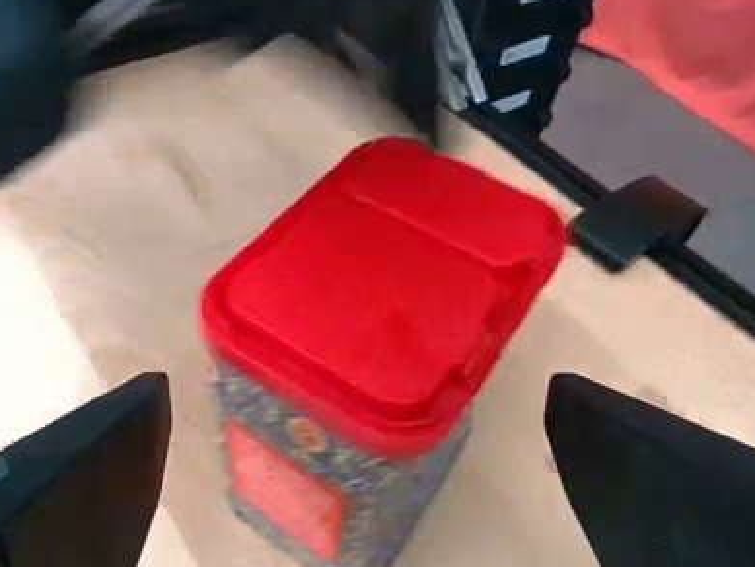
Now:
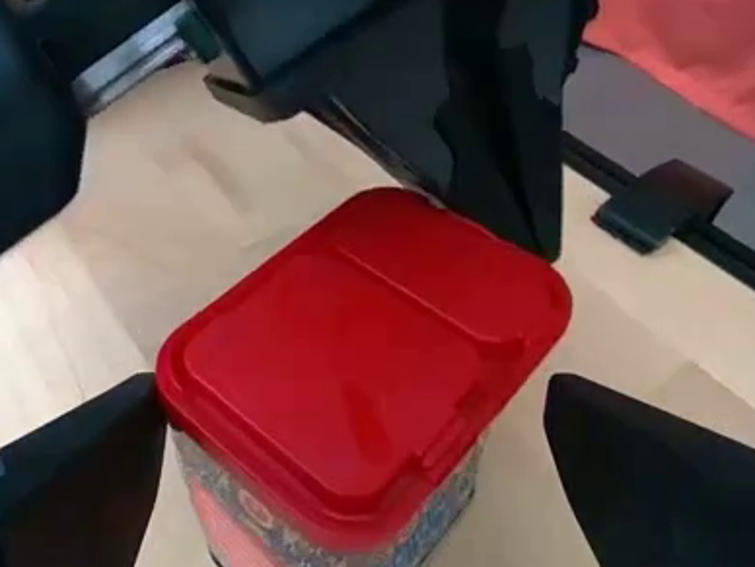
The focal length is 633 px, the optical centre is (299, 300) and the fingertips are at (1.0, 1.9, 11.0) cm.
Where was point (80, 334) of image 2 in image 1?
[29, 335]
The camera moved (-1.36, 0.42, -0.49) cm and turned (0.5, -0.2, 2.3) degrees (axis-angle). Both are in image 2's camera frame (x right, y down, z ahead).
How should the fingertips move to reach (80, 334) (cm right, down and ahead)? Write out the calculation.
Same point in image 1: (29, 335)
Lens distortion: small
Without the rotation = (29, 335) rotated by (-0.5, 0.2, -2.3) degrees = (33, 351)
Disparity in x = 33 - 80 = -47 px
Pixels from centre = 33 - 299 = -266 px
Depth = (focal length * move right - pixels from centre * move ahead) / disparity = (633 * (-1.36) - (-266) * (-0.49)) / (-47) = (-860.88 - 130.34) / (-47) = -991.22 / (-47) = 21.1 cm
Right of the camera = (x - centre x) * depth / focal length = (80 - 299) * 21.1 / 633 = -7.3 cm
Down from the camera = (y - centre y) * depth / focal length = (334 - 300) * 21.1 / 633 = 1.1 cm
From the fingertips = (right, down, depth) - fingertips = (-7.3, 1.1, 21.1) - (1.0, 1.9, 11.0) = (-8.3, -0.8, 10.1) cm
Between the fingers? no
